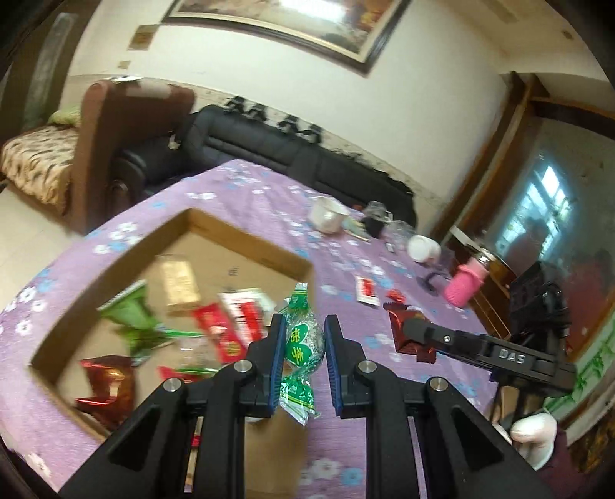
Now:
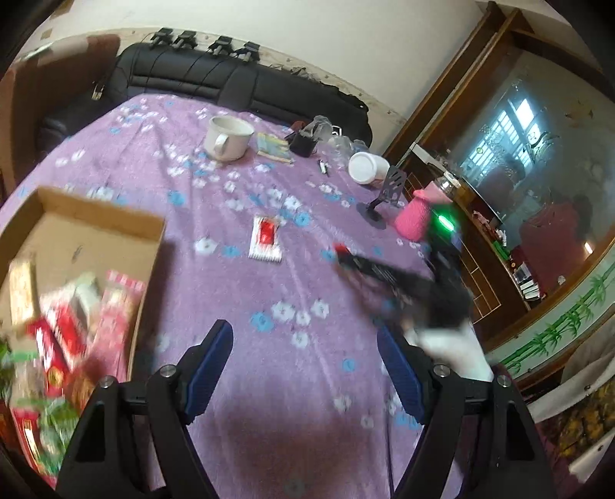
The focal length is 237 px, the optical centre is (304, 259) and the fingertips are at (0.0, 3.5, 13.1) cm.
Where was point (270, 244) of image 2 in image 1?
[369, 295]
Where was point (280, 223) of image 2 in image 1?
[372, 283]
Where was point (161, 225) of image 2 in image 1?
[307, 267]
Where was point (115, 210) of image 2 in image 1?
[271, 249]
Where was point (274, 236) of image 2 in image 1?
[371, 291]
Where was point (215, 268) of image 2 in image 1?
[339, 304]
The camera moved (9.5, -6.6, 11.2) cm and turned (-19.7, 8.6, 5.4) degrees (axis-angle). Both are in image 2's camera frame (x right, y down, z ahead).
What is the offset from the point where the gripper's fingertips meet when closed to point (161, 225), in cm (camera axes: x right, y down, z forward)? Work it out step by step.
Same point in image 1: (307, 267)
Lens distortion: too large to triangulate
Estimated depth ≈ 20.4 cm
Right of the camera ≈ -14.3 cm
Down from the camera ≈ -3.4 cm
Offset = (right, down, depth) − fingertips = (-14.3, -3.4, 20.4) − (0.0, 3.5, 13.1) = (-14.3, -6.9, 7.3) cm
Between the fingers? no
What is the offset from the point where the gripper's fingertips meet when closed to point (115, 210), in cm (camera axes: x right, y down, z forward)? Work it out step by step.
Same point in image 1: (271, 249)
Lens distortion: too large to triangulate
Estimated depth ≈ 18.0 cm
Right of the camera ≈ -19.3 cm
Down from the camera ≈ -5.0 cm
Offset = (right, down, depth) − fingertips = (-19.3, -5.0, 18.0) − (0.0, 3.5, 13.1) = (-19.3, -8.5, 4.9) cm
Between the fingers? no
